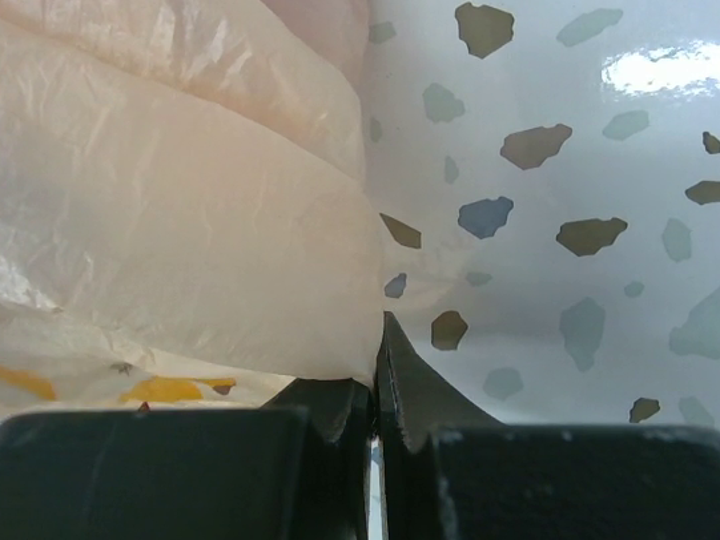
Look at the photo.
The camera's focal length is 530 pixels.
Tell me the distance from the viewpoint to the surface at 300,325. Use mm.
112
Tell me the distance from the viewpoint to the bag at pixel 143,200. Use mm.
112
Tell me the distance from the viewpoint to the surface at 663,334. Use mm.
143
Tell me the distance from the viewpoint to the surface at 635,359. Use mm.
148
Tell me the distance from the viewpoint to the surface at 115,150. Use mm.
112
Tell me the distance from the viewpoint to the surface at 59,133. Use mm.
111
